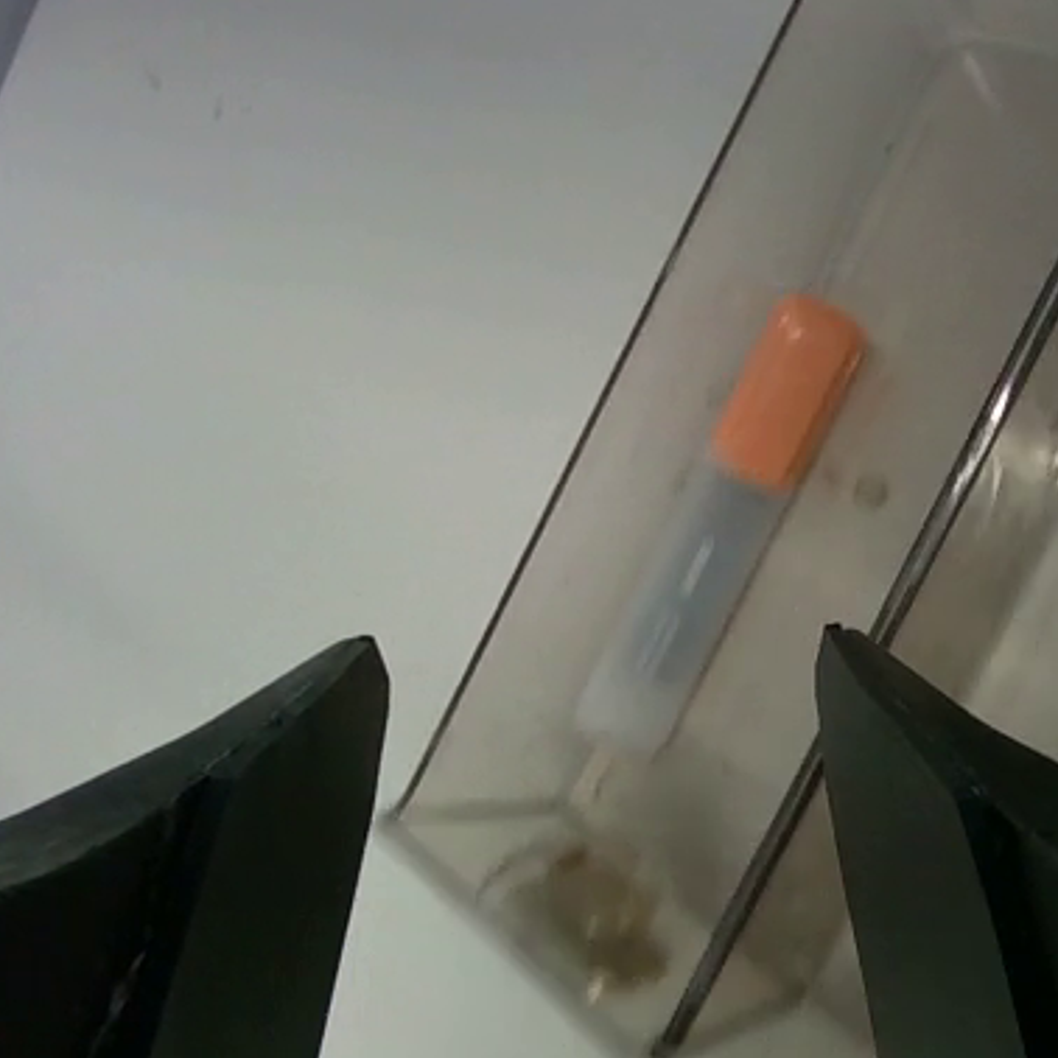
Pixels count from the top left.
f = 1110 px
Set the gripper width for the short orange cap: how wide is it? Roughly 2.3 centimeters.
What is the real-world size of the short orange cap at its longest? Roughly 4.5 centimeters.
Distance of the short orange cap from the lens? Roughly 25.6 centimeters.
